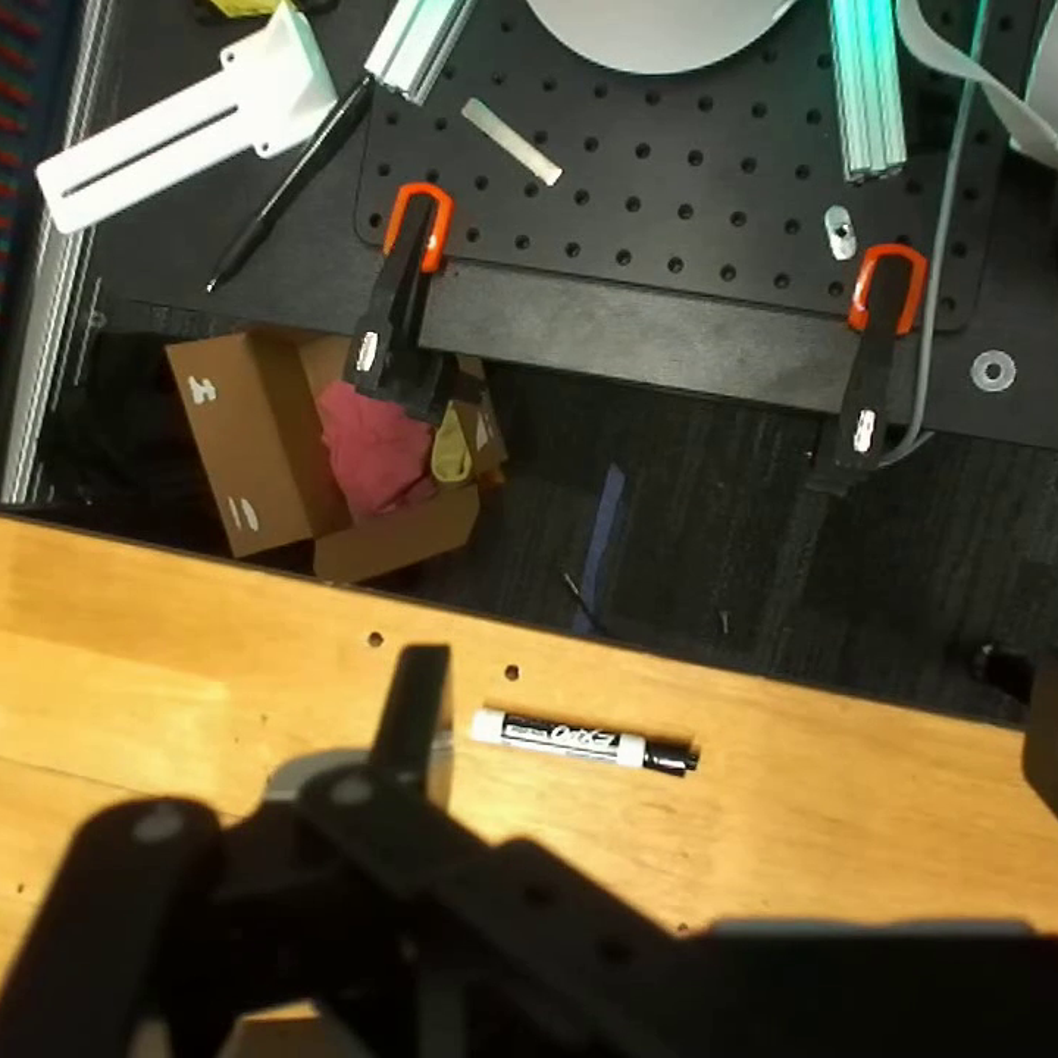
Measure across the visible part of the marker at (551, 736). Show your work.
Physical span ≈ 12.4 cm
Edge pixels: (472, 722), (697, 763)
Span in the image = √((697 − 472)² + (763 − 722)²) = 229 px
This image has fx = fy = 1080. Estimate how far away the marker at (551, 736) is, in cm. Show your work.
Distance from the camera = focal length × physical span / span in the image = 1080 × 12.4 / 229 = 58.5 cm
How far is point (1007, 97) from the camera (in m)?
0.427
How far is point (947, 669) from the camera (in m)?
1.528
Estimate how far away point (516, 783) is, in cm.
59.8
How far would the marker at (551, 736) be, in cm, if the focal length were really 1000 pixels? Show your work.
Distance from the camera = focal length × physical span / span in the image = 1000 × 12.4 / 229 = 54.1 cm
